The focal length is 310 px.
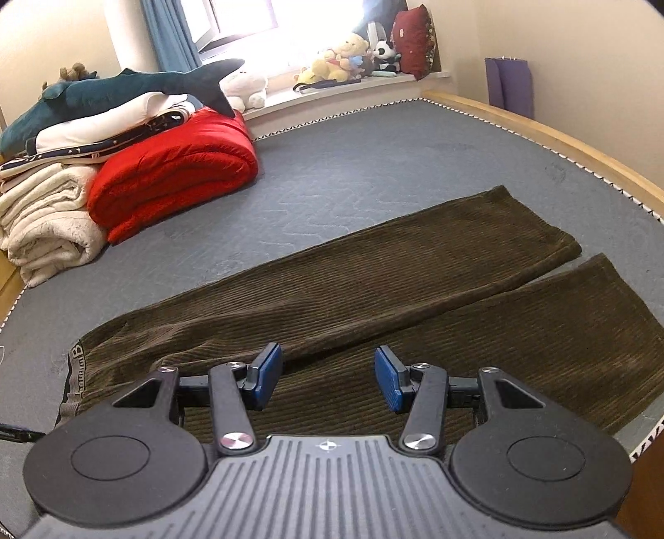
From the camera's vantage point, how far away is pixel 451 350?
33.2cm

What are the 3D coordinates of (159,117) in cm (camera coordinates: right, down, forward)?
(-55.2, -52.2, 75.2)

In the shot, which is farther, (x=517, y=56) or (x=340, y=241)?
(x=517, y=56)

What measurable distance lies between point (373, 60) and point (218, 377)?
1717 mm

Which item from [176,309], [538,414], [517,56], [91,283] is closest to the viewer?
[538,414]

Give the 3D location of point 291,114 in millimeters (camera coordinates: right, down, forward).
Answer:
(-206, -778, 1261)

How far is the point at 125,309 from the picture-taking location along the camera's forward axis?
55.9 cm

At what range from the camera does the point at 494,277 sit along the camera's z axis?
1.327 feet

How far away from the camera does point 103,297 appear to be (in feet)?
2.033

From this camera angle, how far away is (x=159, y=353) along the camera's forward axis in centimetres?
41.8

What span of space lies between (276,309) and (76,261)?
0.893 metres

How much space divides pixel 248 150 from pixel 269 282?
0.535 m

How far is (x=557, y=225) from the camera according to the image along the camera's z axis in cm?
45.6

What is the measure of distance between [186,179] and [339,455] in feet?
3.043

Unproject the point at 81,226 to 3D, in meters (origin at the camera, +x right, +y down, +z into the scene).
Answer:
(-0.815, -0.186, 0.735)

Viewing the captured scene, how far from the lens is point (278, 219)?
67.2cm

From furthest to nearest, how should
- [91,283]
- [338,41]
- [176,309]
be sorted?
[338,41] → [91,283] → [176,309]

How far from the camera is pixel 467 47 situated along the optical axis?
1141 mm

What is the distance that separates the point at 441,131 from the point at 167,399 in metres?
1.070

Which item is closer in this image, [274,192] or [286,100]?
[274,192]

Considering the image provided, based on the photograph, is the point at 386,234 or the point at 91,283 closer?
the point at 386,234

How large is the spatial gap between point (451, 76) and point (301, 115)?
800mm

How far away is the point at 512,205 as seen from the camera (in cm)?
51.7
